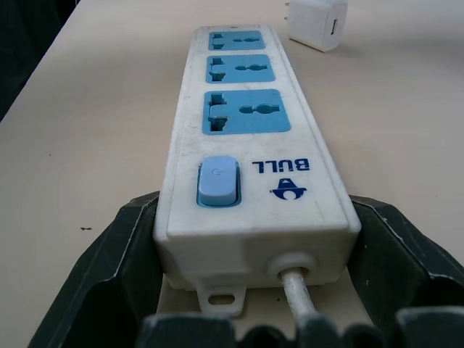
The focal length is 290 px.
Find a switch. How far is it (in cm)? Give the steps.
Position in the image: (218, 170)
Edges: (199, 180), (236, 181)
Apparent size = √((236 − 199)² + (181 − 180)²) = 37 px
True size ≈ 1.0 cm
Distance = focal length × true size / apparent size = 290 × 1.0 / 37 = 7.8 cm
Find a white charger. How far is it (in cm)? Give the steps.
Position in the image: (315, 21)
Edges: (287, 26), (344, 26)
Apparent size = 344 − 287 = 57 px
True size ≈ 4.3 cm
Distance = focal length × true size / apparent size = 290 × 4.3 / 57 = 21.9 cm
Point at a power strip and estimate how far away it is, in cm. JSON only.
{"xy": [255, 206], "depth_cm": 7.7}
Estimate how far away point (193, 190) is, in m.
0.082
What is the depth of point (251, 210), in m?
0.076
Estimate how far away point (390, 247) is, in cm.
6.6
